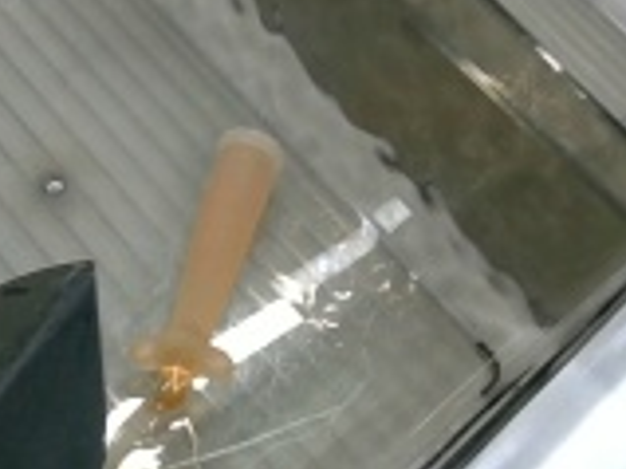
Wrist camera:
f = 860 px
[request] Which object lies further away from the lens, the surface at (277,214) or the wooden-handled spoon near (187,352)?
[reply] the surface at (277,214)
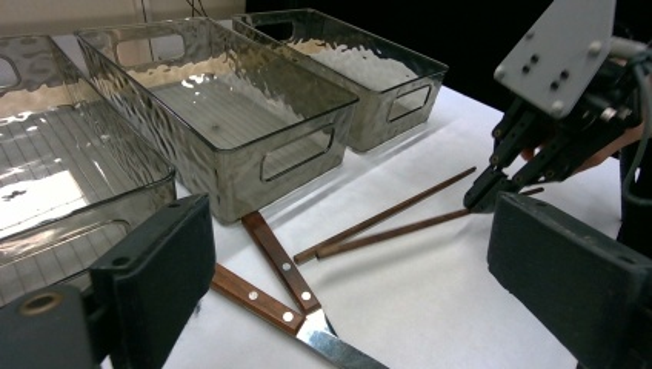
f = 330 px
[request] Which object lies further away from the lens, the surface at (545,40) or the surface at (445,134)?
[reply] the surface at (445,134)
